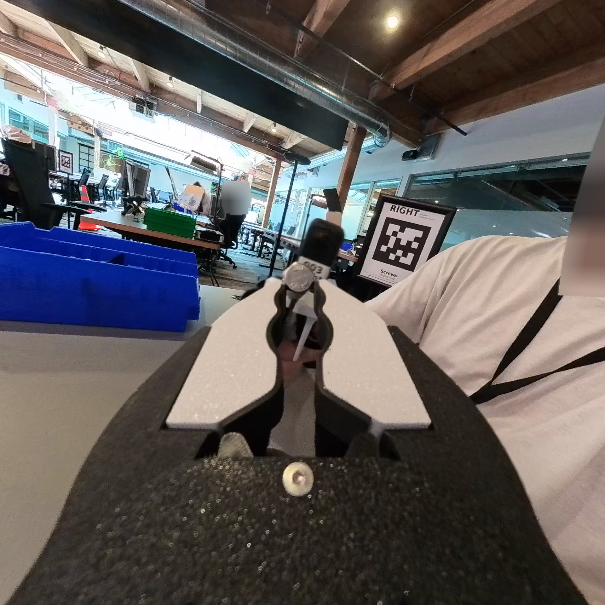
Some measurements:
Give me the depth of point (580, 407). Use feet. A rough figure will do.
1 ft
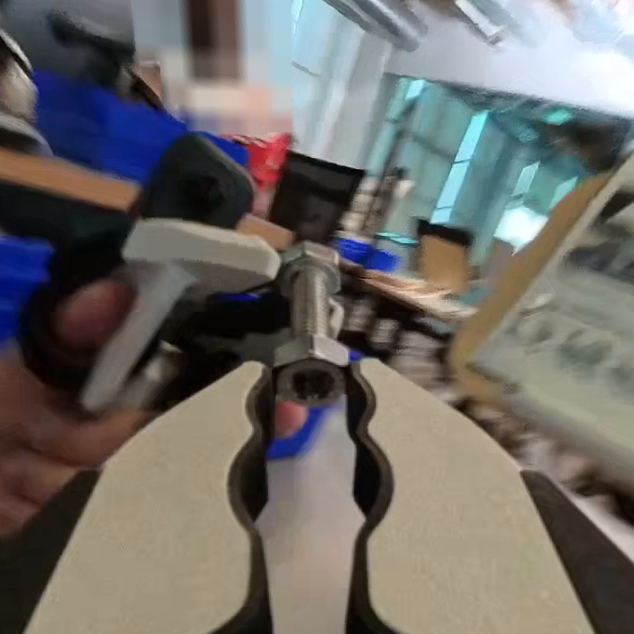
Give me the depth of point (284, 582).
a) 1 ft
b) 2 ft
a
